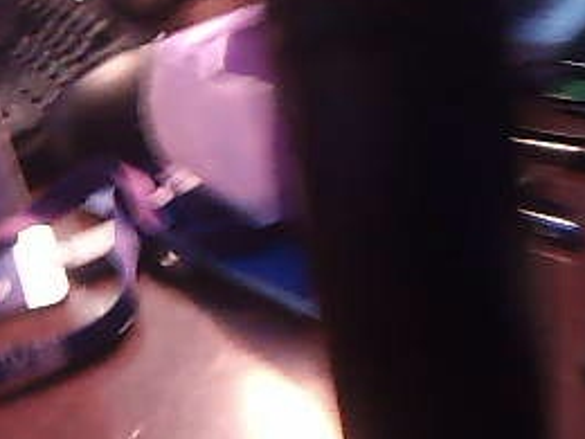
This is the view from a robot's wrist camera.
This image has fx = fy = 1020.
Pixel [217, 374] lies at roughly 418 millimetres from the camera.
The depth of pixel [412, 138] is 235 millimetres.
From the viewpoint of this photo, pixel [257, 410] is 391 millimetres away.
